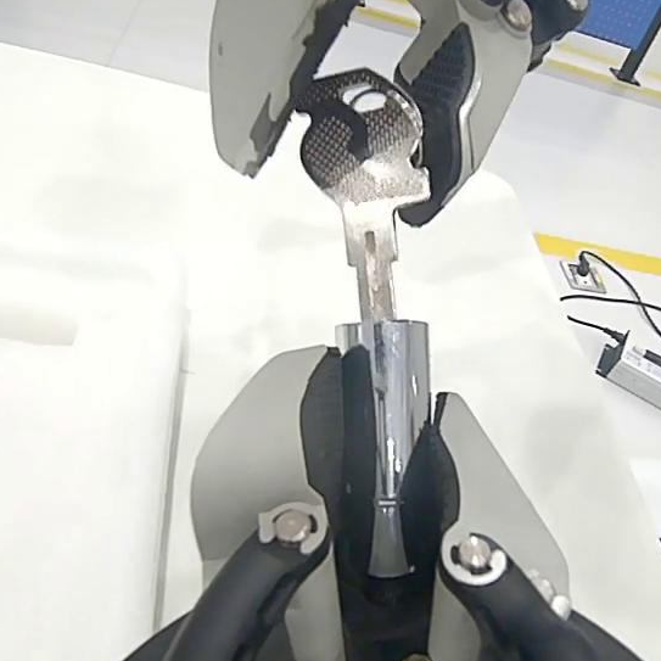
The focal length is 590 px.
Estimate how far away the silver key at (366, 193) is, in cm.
10.8
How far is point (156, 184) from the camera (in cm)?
43.3
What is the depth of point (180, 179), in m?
0.446
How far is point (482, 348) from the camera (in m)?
0.434
